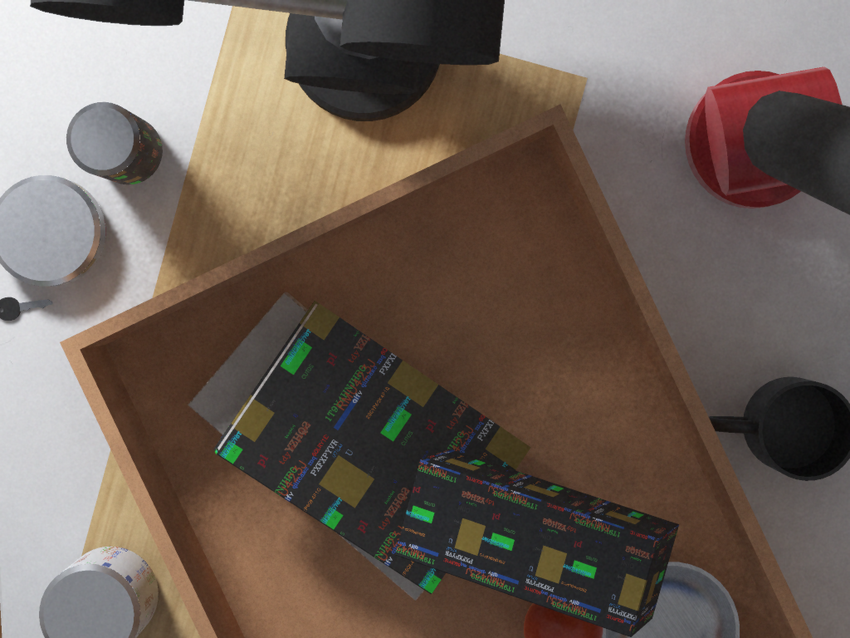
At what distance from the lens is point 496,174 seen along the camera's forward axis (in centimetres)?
160.0

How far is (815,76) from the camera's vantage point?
1471 millimetres

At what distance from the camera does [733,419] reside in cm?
154.4

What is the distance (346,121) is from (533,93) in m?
0.147

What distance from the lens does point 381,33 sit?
1.147 meters

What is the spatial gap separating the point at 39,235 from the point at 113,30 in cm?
17.2

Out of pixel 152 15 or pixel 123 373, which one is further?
pixel 123 373

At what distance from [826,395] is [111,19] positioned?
64.4cm

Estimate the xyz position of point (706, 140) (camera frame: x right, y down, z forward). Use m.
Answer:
(0.215, -0.136, 1.568)

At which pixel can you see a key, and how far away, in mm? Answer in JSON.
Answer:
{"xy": [17, 307], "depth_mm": 1602}

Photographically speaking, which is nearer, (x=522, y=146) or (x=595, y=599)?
(x=595, y=599)

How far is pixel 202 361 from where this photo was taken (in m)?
1.602

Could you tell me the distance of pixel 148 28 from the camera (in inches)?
63.06

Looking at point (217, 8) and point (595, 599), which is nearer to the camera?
point (595, 599)

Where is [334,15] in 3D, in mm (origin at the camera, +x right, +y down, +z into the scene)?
(-53, -176, 1195)

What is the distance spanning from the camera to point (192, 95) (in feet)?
5.258

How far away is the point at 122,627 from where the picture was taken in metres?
1.498

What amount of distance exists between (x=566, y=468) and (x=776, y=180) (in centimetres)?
28.8
